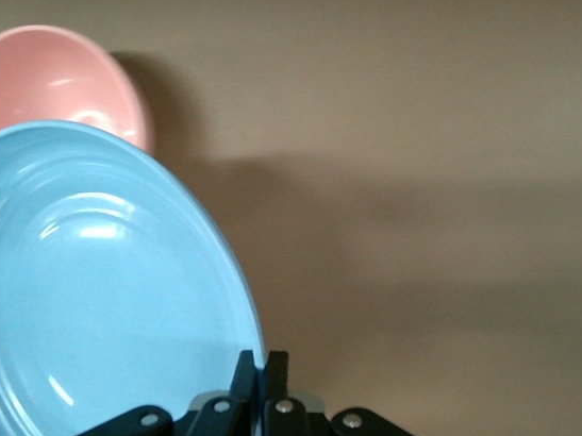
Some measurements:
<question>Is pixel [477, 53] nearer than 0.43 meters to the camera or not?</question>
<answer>Yep.</answer>
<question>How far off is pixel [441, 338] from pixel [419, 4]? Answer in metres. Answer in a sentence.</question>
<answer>My estimate is 0.236 meters.</answer>
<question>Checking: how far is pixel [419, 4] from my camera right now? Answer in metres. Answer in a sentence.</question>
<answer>Pixel [419, 4] sits about 0.277 meters away.</answer>
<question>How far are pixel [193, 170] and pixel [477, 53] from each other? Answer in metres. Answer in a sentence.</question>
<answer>They're about 0.216 meters apart.</answer>
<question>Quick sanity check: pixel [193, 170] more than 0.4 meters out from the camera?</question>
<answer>Nope.</answer>
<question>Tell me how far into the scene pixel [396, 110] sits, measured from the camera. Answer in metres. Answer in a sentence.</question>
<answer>That's 0.287 meters.</answer>
